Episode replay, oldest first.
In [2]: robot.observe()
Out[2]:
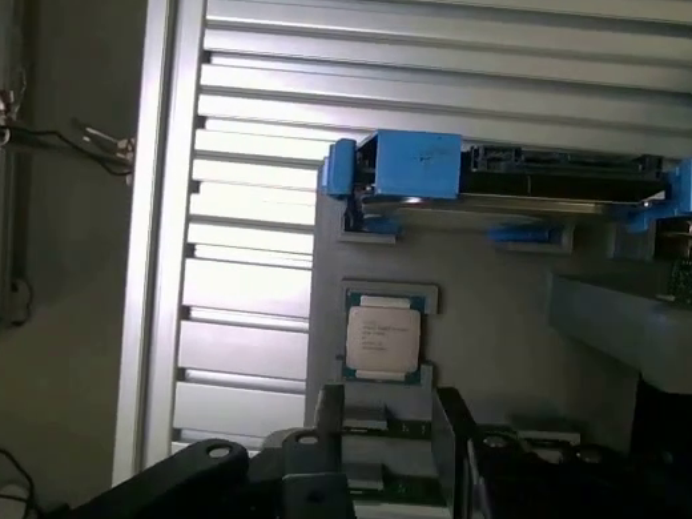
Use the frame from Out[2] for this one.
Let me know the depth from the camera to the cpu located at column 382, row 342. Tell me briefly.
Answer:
Maybe 30.3 cm.
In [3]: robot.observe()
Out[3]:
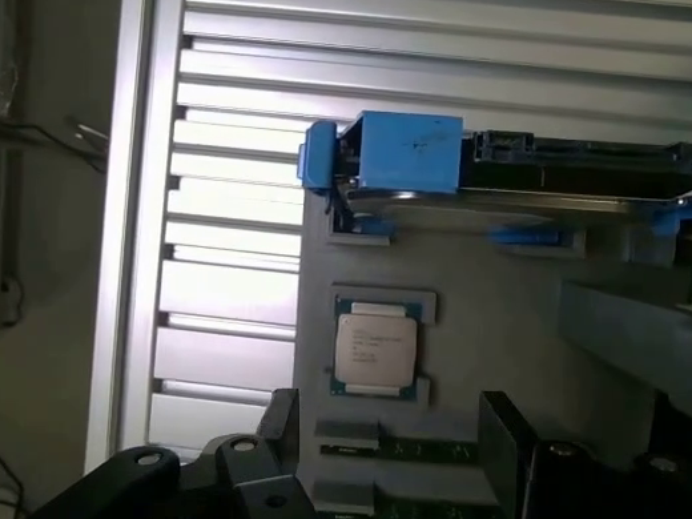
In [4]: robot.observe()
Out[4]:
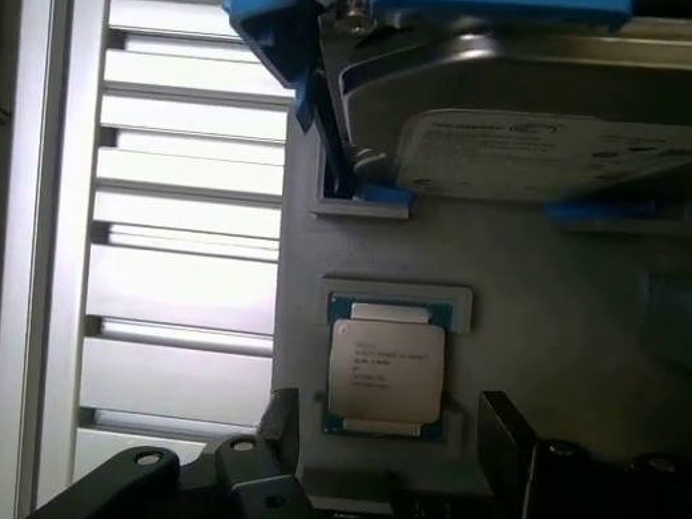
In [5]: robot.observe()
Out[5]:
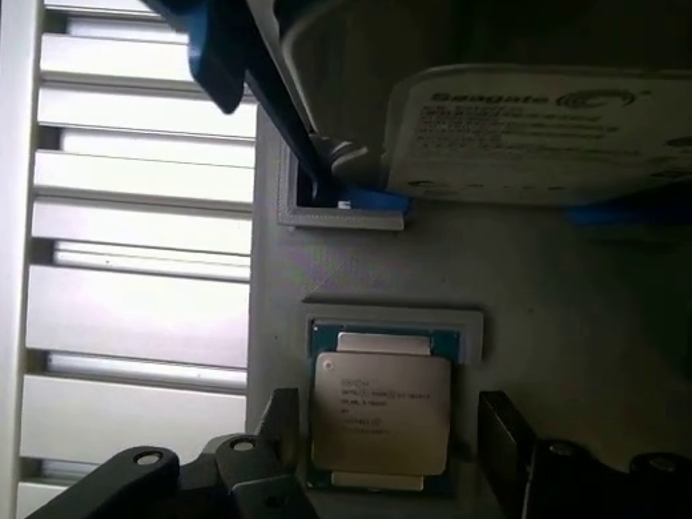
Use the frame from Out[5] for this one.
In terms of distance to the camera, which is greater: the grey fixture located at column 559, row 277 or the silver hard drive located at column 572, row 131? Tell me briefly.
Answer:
the grey fixture
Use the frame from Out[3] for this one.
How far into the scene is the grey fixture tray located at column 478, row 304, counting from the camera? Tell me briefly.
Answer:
I'd say 28.7 cm.
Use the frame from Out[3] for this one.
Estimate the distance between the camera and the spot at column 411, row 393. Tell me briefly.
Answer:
I'd estimate 28.1 cm.
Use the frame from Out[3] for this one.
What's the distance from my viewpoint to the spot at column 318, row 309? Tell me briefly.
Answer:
The depth is 29.1 cm.
